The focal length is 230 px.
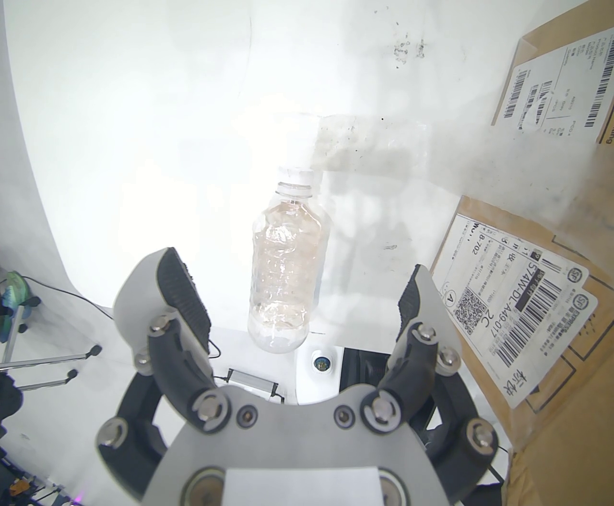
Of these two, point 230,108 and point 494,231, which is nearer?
point 494,231

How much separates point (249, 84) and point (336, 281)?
20.8 cm

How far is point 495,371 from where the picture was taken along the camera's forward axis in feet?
0.45

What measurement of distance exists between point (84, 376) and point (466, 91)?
2.26m

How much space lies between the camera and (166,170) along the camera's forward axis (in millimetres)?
232

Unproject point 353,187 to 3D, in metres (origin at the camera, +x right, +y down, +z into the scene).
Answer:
(0.052, -0.064, 0.216)

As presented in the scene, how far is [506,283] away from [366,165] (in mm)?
140

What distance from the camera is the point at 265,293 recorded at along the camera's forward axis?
0.693ft

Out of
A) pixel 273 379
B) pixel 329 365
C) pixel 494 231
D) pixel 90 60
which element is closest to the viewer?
pixel 494 231

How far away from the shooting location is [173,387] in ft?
0.21

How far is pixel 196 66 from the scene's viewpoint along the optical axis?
19.0 centimetres

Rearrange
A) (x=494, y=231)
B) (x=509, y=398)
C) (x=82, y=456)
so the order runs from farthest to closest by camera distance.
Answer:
(x=82, y=456), (x=494, y=231), (x=509, y=398)

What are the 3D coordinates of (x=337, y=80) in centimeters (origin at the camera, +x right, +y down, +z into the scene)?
(3.2, -14.3, 18.3)

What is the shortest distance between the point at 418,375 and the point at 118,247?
0.34 meters

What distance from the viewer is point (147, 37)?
0.18 m

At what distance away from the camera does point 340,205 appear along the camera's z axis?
0.737ft

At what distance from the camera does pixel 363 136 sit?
7.77 inches

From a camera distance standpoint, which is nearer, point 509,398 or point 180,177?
point 509,398

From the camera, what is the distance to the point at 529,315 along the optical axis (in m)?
0.12

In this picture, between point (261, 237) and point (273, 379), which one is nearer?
point (261, 237)

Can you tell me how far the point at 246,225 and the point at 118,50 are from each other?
0.20m

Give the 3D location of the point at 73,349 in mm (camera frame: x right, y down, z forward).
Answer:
(-1456, 615, 1378)

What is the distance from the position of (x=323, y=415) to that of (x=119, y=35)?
0.32 m
